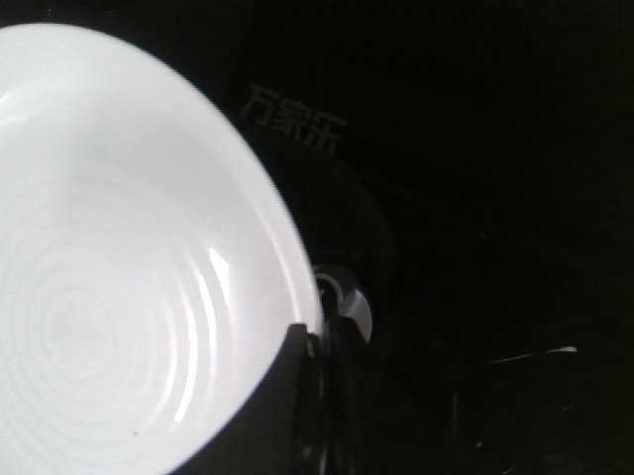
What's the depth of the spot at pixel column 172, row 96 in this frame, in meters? It's about 0.126 m away.
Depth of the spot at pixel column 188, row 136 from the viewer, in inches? It's 5.0 in away.
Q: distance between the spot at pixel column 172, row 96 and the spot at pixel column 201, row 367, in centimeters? Estimated: 7.3 cm.
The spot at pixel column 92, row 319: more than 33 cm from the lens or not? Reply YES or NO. NO
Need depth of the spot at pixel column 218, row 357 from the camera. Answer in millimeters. I'd say 132 mm.
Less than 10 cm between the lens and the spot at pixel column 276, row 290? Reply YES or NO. NO
